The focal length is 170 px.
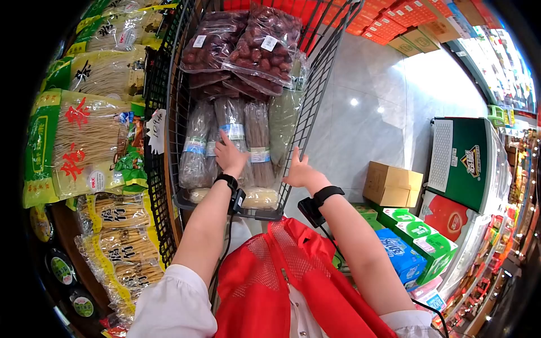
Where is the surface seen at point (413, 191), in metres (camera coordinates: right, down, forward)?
(1.101, 0.092, 1.216)

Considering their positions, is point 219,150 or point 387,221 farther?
point 387,221

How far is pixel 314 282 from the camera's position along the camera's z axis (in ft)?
0.895

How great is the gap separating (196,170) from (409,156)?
1812mm

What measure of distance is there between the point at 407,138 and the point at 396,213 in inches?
30.29

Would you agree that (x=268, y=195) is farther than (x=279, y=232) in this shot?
Yes

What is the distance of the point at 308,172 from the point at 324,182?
50mm

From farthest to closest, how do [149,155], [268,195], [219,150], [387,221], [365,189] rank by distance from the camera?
1. [365,189]
2. [387,221]
3. [268,195]
4. [219,150]
5. [149,155]

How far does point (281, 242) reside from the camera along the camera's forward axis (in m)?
0.458

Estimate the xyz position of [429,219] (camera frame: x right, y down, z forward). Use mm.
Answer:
(1581, 424, 1408)

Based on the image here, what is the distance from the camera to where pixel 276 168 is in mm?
631

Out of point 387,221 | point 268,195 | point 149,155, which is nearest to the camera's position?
point 149,155

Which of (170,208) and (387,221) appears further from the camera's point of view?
(387,221)

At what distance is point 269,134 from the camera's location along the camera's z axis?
0.572 meters

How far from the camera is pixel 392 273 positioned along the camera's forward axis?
208 millimetres

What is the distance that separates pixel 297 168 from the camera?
0.429 meters

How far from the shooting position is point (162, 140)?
1.416 feet

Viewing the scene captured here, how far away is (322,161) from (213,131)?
0.878 m

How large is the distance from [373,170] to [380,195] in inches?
9.95

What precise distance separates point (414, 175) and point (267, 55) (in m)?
1.433

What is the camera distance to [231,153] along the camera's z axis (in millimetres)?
470

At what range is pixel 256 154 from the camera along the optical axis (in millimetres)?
570

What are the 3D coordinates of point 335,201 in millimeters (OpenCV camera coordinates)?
(93, 39, 323)
